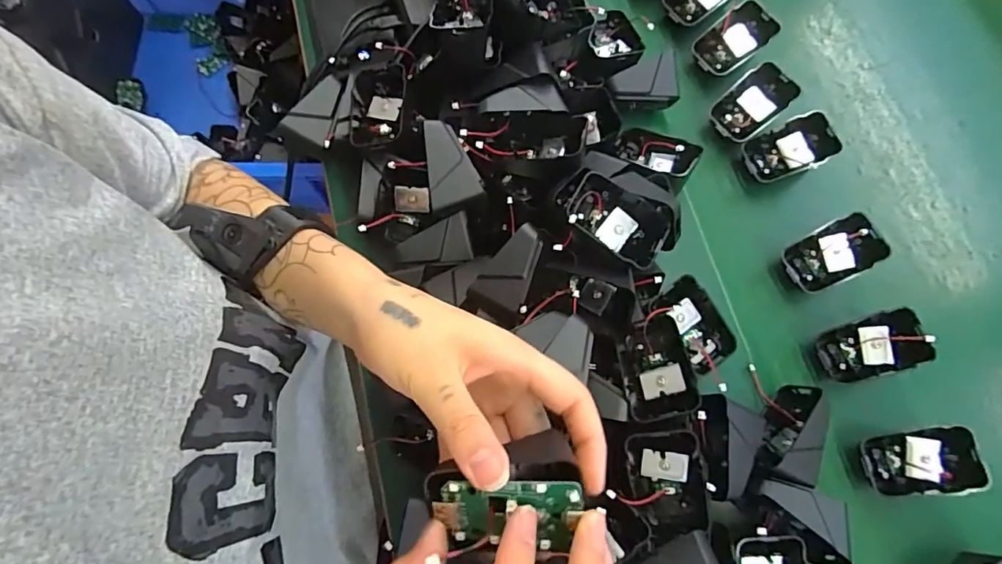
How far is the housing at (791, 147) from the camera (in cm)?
43.3
